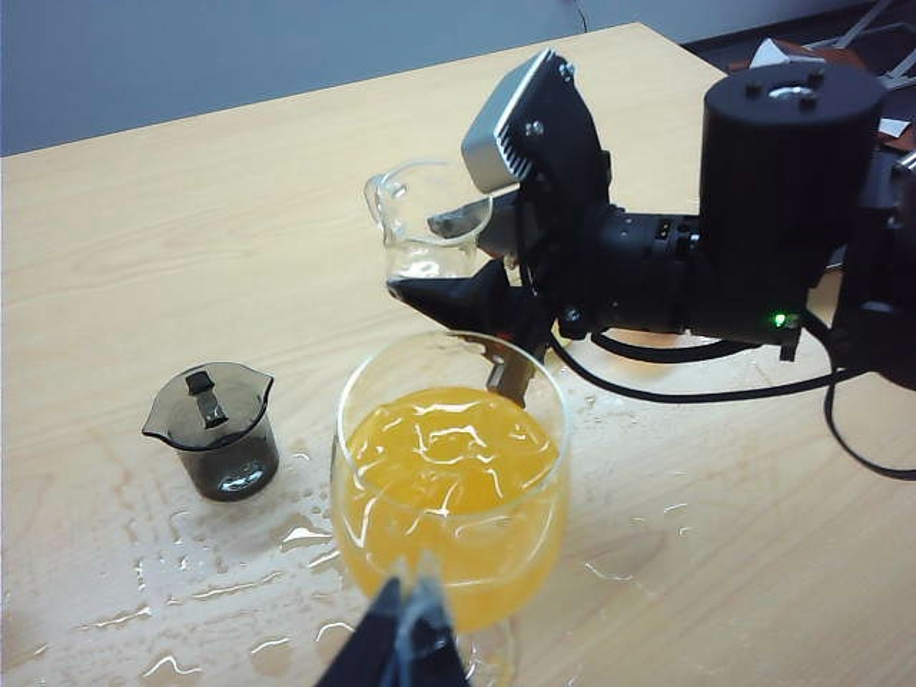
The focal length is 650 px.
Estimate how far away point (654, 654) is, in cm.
33.0
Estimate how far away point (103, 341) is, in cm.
45.5
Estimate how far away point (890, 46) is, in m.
2.821
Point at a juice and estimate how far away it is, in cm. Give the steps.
Location: (450, 475)
Endpoints: (336, 455), (559, 544)
Apparent size = √((559 − 336)² + (544 − 455)²) = 240 px
Actual size ≈ 7.5 cm
Distance from the camera = focal length × actual size / apparent size = 650 × 7.5 / 240 = 20.3 cm
